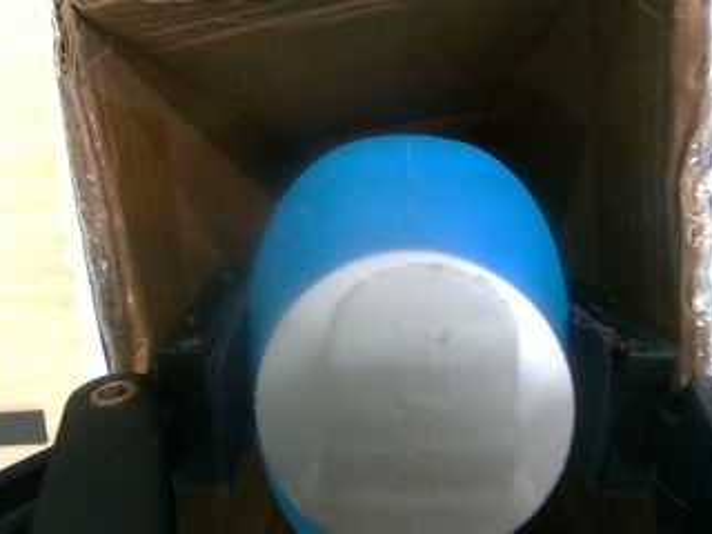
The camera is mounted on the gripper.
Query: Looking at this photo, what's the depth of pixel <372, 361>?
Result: 6.2 cm
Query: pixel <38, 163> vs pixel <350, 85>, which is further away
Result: pixel <38, 163>
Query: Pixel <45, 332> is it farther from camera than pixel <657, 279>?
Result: yes
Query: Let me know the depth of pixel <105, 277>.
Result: 8.4 cm
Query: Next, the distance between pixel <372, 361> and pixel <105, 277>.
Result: 5.3 cm
